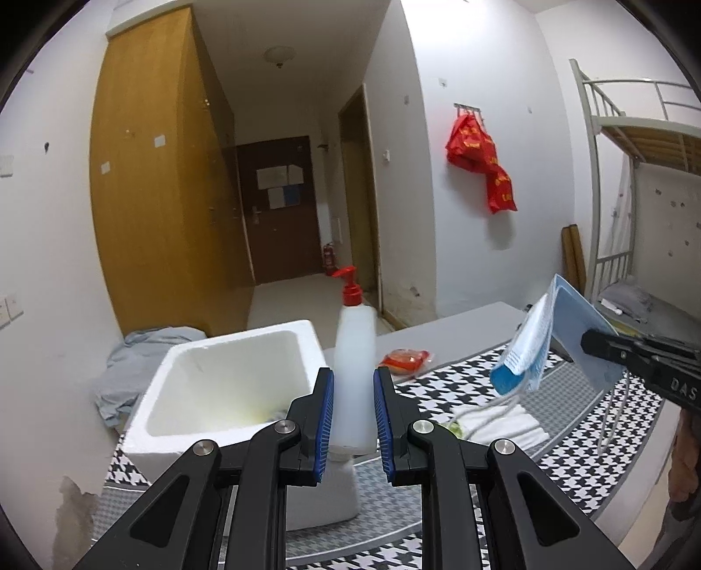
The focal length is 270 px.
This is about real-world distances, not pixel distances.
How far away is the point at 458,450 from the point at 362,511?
0.791 ft

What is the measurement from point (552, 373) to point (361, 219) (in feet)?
8.52

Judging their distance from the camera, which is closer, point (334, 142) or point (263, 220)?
point (334, 142)

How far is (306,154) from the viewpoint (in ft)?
10.83

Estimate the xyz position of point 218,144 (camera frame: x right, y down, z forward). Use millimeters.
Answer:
(-1221, -1468, 1924)

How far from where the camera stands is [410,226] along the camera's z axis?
5.238 feet

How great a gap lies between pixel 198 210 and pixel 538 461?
1769 millimetres

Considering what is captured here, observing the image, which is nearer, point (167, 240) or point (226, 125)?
point (167, 240)

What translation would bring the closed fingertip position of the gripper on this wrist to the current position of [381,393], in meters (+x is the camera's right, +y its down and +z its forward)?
(0.011, 0.000, -0.030)

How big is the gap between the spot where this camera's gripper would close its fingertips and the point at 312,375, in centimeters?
8.9

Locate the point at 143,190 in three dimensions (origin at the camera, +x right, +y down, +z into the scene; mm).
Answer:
(-1037, -567, 949)

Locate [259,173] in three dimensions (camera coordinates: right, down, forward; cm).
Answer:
(-126.8, -180.0, 321.9)

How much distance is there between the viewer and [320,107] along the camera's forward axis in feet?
9.76

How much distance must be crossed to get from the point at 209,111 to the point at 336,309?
218.3 centimetres

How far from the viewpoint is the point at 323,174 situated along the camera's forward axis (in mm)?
3467

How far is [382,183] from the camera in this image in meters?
1.83

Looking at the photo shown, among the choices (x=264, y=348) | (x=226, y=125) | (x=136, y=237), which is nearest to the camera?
(x=264, y=348)

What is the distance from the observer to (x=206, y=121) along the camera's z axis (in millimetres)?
1443

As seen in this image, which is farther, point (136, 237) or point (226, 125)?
point (226, 125)

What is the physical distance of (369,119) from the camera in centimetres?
174.9

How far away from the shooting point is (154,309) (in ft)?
3.83

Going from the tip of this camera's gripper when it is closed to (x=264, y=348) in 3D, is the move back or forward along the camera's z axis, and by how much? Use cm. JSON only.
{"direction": "forward", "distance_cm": 16.2}

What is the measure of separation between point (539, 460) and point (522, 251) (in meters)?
1.74

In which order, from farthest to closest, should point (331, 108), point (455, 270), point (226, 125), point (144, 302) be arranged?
point (331, 108), point (226, 125), point (455, 270), point (144, 302)

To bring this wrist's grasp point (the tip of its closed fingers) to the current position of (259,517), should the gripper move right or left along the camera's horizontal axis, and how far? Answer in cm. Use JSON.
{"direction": "left", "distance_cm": 2.0}

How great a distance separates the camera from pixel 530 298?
174.7 cm

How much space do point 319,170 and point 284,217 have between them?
2.733 ft
